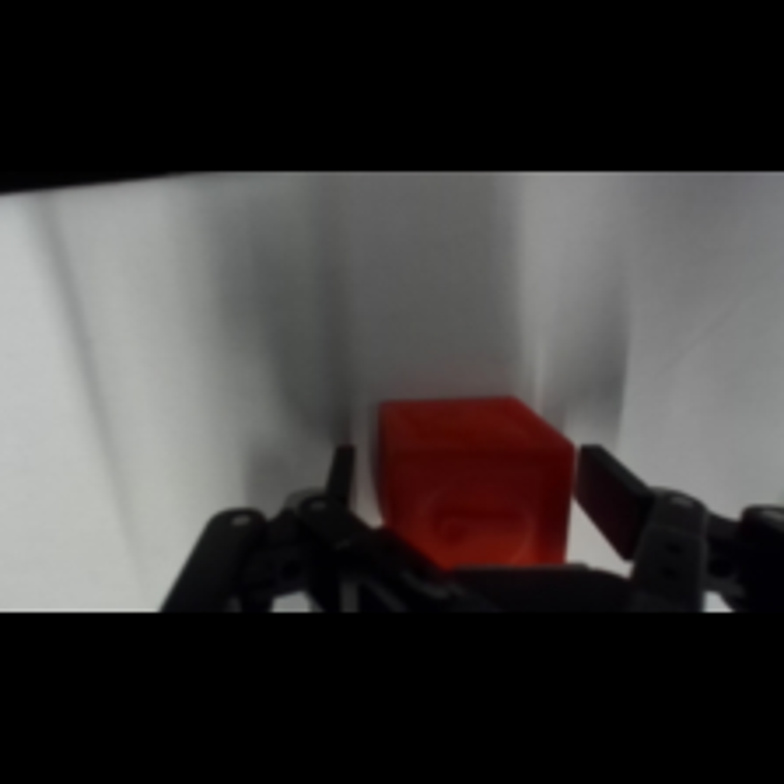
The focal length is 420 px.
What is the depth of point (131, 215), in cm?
14.6
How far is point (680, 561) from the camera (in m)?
0.082
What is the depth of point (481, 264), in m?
0.155
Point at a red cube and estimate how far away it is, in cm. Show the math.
Pixel: (463, 484)
Endpoints: (379, 484), (572, 484)
Size in pixels = 572 − 379 = 193 px
Physical size ≈ 5.8 cm
Depth = focal length × physical size ÷ size in pixels = 420 × 5.8 ÷ 193 = 12.6 cm
